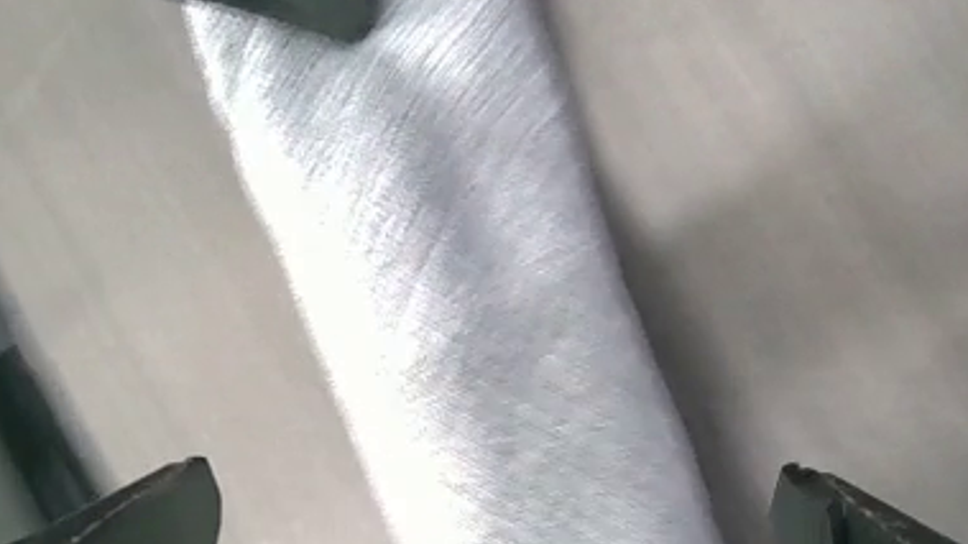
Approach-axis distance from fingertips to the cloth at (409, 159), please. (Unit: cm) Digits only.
8.3

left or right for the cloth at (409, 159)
left

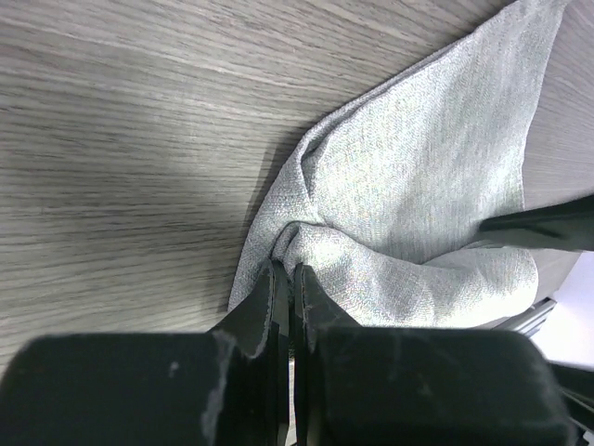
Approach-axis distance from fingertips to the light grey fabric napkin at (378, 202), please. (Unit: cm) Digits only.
4.0

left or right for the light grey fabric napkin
right

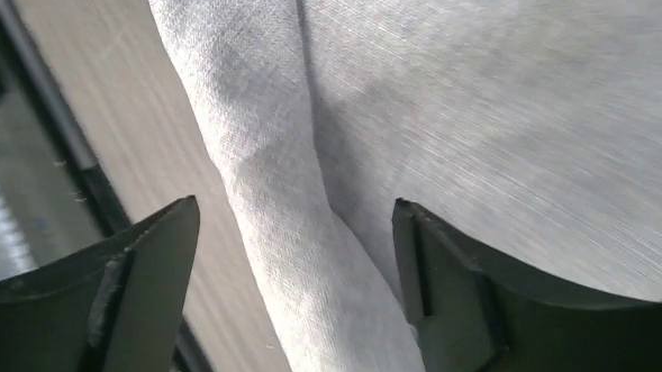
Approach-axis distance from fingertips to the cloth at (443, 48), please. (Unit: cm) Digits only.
4.6

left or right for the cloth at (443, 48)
right

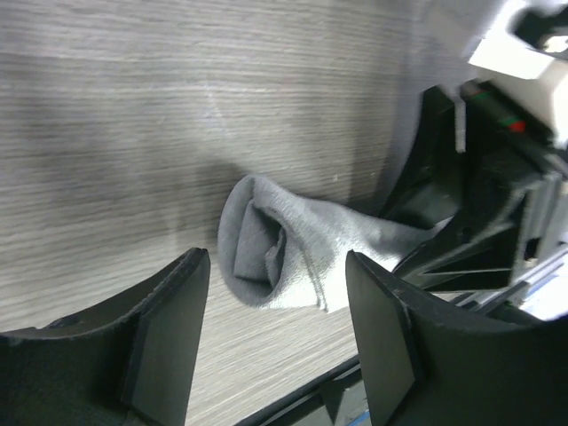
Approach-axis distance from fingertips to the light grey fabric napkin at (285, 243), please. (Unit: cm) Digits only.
2.0

